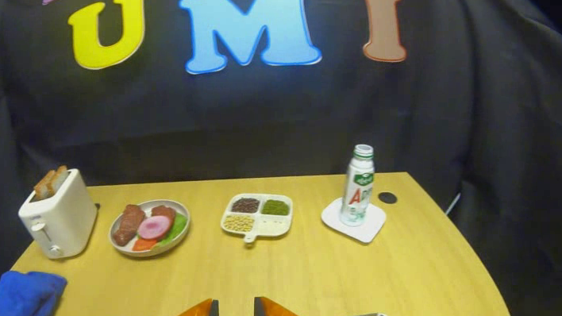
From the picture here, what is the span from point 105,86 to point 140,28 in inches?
8.18

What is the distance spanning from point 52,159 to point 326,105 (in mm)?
886

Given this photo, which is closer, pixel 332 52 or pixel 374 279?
pixel 374 279

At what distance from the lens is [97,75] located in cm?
53.5

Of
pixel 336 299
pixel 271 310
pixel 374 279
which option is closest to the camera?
pixel 271 310

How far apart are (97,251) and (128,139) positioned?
36.7cm

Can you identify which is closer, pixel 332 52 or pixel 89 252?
pixel 89 252

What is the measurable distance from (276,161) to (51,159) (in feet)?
2.478

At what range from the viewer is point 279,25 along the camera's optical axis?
21.92 inches

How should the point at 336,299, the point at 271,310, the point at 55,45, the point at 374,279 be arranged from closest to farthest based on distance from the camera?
1. the point at 271,310
2. the point at 336,299
3. the point at 374,279
4. the point at 55,45

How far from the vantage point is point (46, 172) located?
0.617 metres

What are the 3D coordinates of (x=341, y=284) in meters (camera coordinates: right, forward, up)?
(0.114, 0.380, -0.241)

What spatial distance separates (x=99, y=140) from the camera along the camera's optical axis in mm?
615

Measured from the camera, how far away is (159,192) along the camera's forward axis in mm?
660

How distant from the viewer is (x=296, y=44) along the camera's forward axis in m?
0.583

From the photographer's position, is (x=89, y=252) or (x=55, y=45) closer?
(x=89, y=252)

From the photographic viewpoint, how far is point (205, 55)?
22.33 inches

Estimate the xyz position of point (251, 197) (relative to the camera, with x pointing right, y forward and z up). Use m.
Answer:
(-0.075, 0.638, -0.114)

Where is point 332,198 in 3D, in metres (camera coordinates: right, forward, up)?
(0.133, 0.638, -0.115)

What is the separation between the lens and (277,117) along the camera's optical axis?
0.661 meters

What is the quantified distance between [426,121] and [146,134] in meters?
0.828

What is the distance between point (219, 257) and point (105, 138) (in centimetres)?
51.7

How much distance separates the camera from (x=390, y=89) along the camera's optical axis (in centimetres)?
65.8
